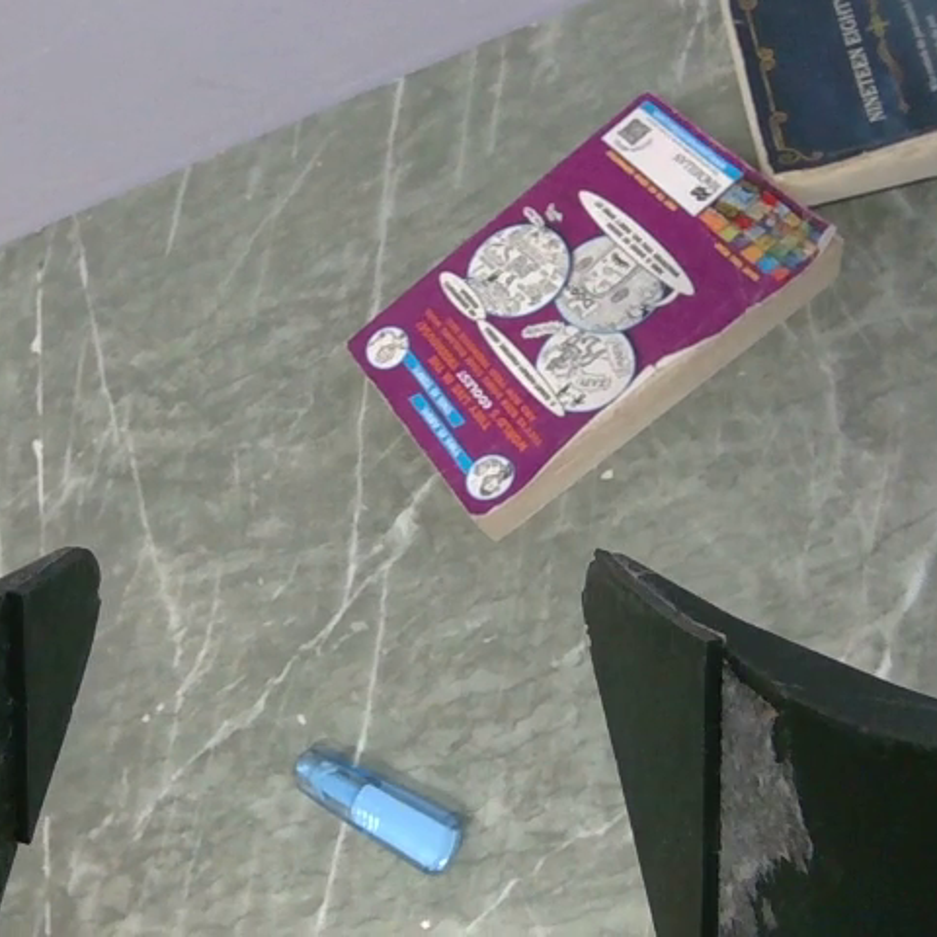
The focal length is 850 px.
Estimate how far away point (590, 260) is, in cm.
40.1
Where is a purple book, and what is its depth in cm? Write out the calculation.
Position in the image: (652, 239)
Edges: (420, 445), (753, 174)
Span in the image = sqrt((753 - 420)^2 + (445 - 174)^2) = 429 px
True span: about 19.5 cm
Distance = focal length * true span / span in the image = 850 * 19.5 / 429 = 38.6 cm
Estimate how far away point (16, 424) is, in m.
0.55
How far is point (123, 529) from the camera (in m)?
0.49
